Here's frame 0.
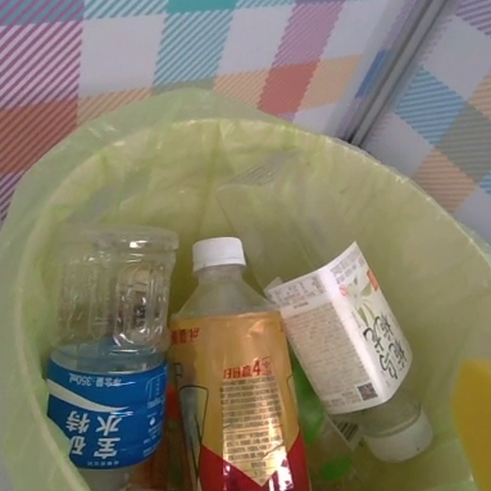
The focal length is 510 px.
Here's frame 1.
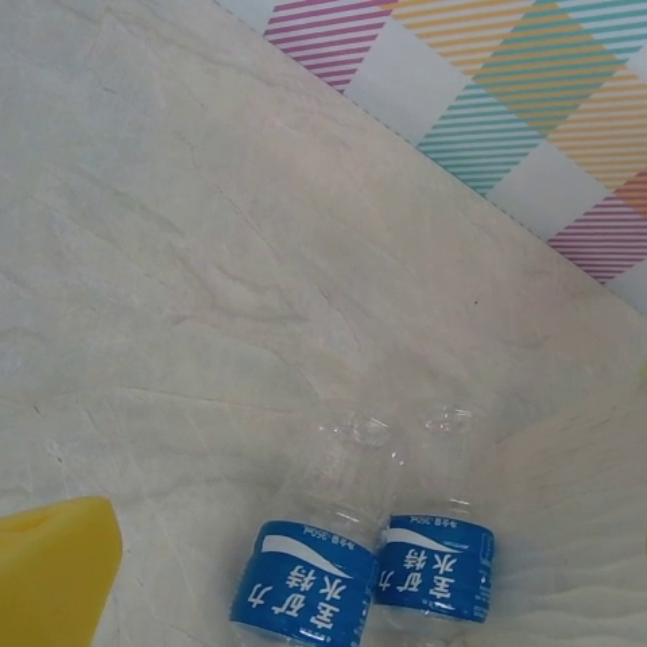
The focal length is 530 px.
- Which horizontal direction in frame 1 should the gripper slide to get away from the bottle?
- left
